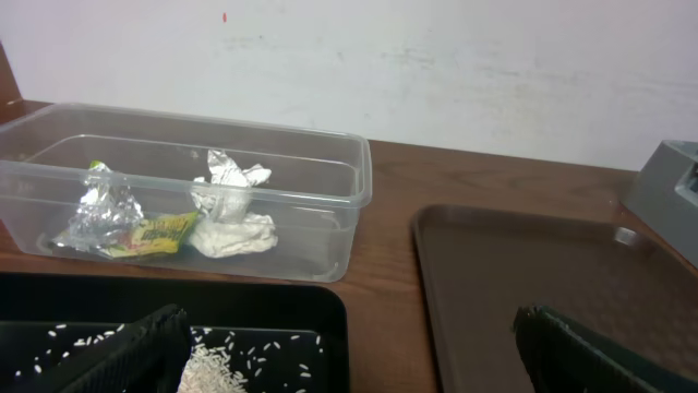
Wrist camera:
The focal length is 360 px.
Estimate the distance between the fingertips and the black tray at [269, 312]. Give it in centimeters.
19.4
